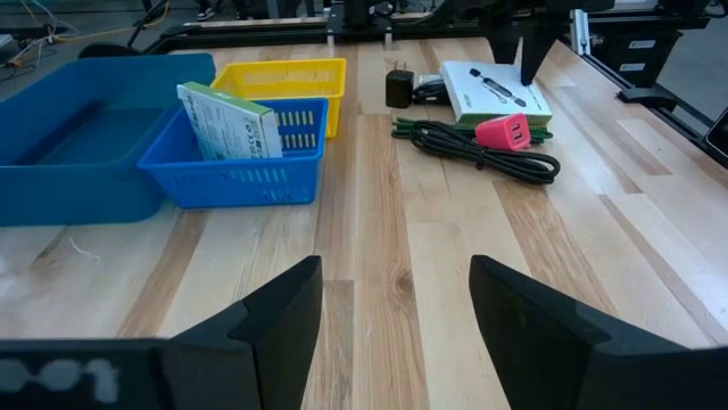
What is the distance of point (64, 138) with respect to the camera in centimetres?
44.4

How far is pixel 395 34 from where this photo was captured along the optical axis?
27.49 inches

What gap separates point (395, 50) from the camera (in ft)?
2.142

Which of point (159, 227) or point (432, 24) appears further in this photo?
point (432, 24)

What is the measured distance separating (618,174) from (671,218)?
65 mm

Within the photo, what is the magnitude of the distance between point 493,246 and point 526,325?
23.4cm

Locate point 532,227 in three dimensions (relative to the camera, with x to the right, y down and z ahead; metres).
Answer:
(0.141, 0.016, 0.313)

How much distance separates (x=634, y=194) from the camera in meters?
0.341

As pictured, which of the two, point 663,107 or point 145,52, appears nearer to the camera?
point 663,107

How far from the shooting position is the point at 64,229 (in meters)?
0.327

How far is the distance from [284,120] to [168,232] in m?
0.160

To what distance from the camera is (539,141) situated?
1.344ft

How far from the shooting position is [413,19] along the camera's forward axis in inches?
28.45

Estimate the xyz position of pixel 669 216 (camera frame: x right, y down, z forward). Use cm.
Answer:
(26.3, 0.7, 31.7)

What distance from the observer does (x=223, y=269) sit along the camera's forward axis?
0.946 feet

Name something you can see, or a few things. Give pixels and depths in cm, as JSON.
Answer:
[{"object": "black adapter", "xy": [399, 88], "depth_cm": 46.8}, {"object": "pale green strip", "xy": [231, 123], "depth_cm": 31.7}]

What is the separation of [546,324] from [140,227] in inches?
13.79
